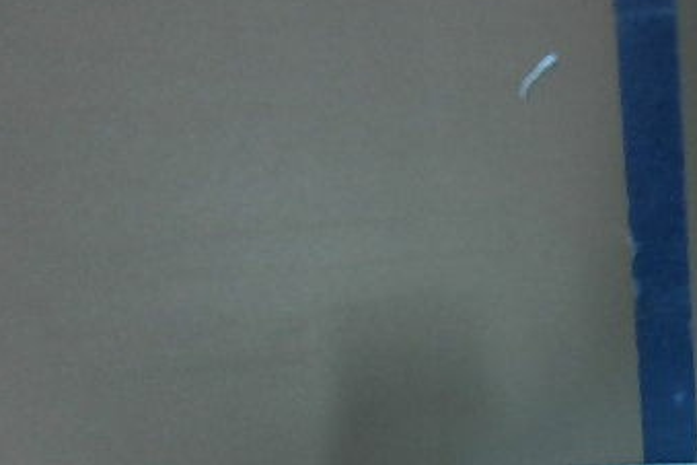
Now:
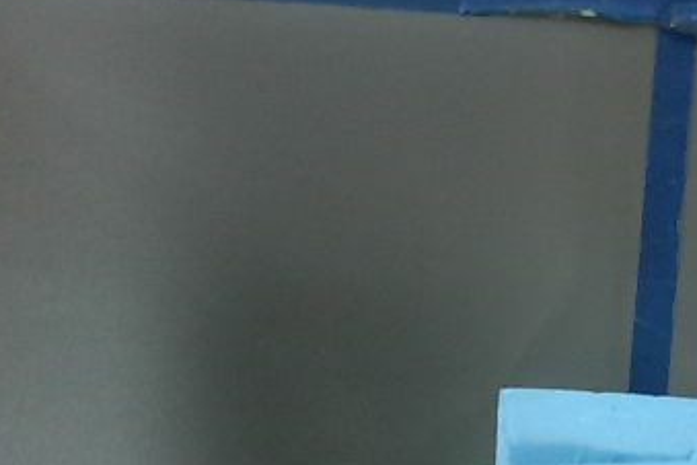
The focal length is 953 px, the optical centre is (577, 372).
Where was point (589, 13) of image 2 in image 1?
out of view
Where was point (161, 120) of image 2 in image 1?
out of view
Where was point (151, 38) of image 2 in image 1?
out of view
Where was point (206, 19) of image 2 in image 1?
out of view
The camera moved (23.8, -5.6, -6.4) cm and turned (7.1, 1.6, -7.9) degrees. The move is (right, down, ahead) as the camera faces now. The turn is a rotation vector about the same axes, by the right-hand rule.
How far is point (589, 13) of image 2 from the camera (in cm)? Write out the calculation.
In image 1: out of view, so can't triangulate
Depth ~ 22.1 cm
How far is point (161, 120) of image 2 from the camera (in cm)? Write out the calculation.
In image 1: out of view, so can't triangulate
Depth ~ 21.7 cm
